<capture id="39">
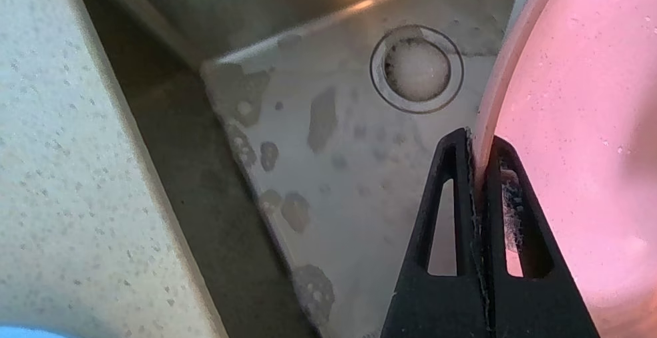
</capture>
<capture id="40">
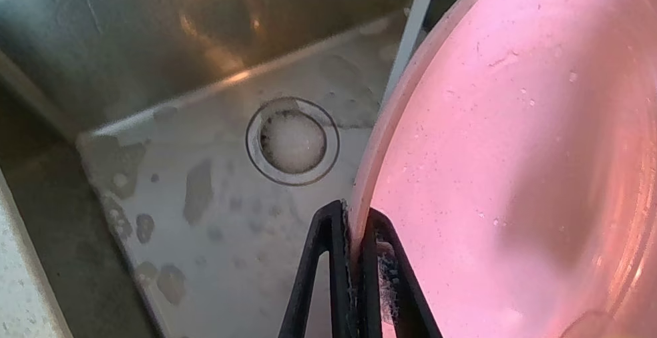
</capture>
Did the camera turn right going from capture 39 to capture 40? yes
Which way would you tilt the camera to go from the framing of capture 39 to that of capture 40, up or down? up
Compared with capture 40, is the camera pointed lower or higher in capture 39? lower
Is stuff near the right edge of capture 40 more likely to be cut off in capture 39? yes
